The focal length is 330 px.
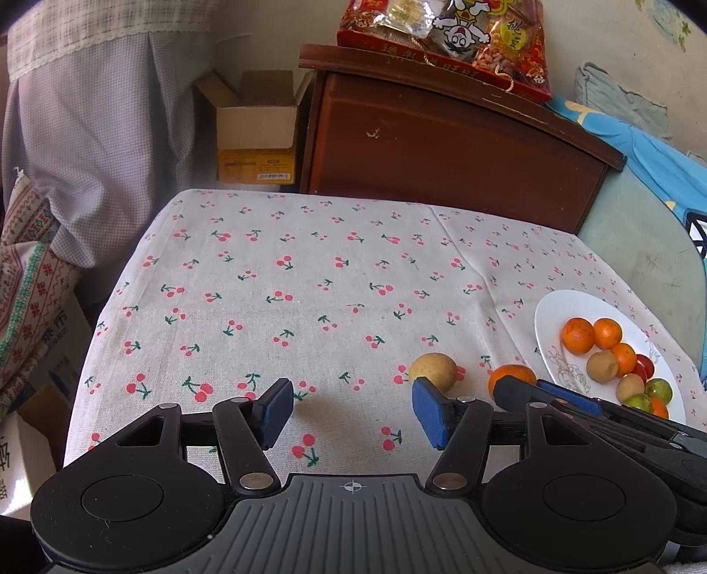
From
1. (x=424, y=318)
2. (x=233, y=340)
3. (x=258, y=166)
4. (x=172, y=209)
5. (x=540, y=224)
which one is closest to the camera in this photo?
(x=233, y=340)

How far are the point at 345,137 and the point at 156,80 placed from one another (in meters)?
0.274

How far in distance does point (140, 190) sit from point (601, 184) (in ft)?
2.243

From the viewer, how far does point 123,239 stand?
0.346 meters

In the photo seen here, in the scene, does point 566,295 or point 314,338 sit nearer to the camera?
point 314,338

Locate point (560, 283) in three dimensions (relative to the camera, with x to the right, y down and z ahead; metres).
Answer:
(0.227, -0.024, 0.313)

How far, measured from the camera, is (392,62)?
26.9cm

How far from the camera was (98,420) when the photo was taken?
12.7 centimetres

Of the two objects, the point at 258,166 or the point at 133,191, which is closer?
the point at 133,191

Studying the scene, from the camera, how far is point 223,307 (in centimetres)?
20.5

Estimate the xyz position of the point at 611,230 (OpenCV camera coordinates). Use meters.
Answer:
(0.402, -0.117, 0.392)

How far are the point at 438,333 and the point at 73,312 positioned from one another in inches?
19.42

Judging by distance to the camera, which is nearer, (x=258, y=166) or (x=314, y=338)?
(x=314, y=338)

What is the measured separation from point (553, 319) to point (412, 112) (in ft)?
0.863

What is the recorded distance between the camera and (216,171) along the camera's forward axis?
0.475 metres

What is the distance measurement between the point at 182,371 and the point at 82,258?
301 mm

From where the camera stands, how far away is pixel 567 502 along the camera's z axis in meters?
0.046

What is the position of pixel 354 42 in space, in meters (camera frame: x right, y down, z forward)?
(0.000, -0.435, 0.418)

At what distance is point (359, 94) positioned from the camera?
305mm

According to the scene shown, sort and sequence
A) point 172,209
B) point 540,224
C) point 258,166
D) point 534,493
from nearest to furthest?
point 534,493, point 172,209, point 540,224, point 258,166

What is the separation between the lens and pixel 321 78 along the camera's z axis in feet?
0.972

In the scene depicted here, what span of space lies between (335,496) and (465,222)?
0.359 metres

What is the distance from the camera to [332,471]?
14.4 centimetres
